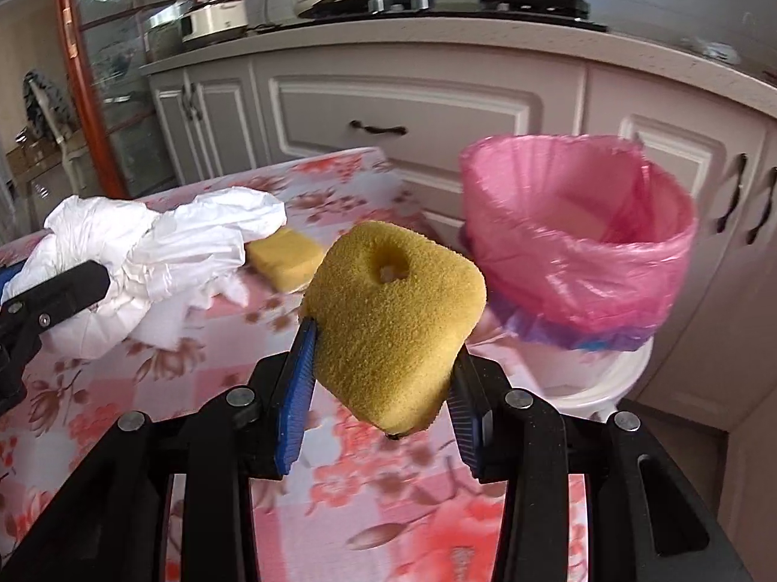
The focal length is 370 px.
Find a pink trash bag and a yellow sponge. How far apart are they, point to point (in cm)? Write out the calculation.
Pink trash bag: at (575, 290), depth ≈ 24.0 cm
Yellow sponge: at (395, 303), depth ≈ 9.8 cm
Offset in the image plane ≈ 14.3 cm
Depth offset = 24.0 - 9.8 = 14.2 cm
Distance = sqrt(offset in the image plane^2 + depth offset^2) = sqrt(14.3^2 + 14.2^2) = 20.2 cm
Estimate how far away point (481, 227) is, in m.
0.29
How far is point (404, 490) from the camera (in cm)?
17.1
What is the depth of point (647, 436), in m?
0.06
